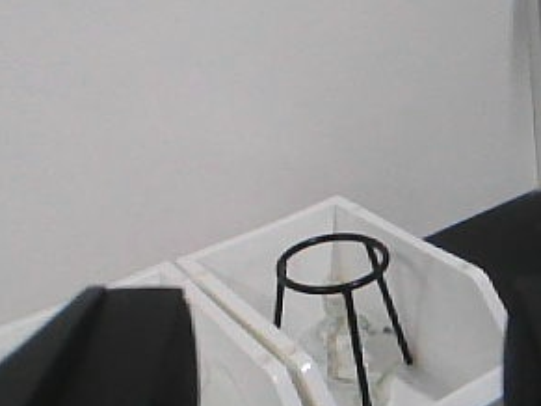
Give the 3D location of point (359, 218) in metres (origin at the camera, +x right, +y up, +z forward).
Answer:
(0.072, -0.014, 0.747)

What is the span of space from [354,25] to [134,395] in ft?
2.46

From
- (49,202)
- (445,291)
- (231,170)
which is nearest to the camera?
(445,291)

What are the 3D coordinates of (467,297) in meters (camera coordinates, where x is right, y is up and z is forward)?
(0.138, -0.066, 0.639)

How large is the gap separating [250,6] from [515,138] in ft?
1.17

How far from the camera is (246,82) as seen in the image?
78.1 centimetres

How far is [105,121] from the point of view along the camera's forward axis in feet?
2.40

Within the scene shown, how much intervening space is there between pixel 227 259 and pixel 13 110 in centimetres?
20.0

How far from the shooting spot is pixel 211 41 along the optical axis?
2.474 ft

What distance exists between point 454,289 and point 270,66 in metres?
0.26

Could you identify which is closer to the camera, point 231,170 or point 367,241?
point 367,241

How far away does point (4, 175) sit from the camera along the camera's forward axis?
2.320ft

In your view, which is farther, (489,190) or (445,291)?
(489,190)

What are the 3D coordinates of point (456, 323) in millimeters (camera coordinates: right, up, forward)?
(133, -87, 658)

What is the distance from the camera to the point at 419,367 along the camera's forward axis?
712mm

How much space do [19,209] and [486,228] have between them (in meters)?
0.46

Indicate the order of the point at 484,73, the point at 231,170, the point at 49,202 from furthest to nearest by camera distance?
the point at 484,73 > the point at 231,170 > the point at 49,202

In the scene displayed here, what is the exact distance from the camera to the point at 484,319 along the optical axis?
62.9cm

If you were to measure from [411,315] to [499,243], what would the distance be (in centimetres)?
23.3

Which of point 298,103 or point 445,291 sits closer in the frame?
point 445,291

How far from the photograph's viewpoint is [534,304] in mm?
113

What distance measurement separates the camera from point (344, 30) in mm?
814

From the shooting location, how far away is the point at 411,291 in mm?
696
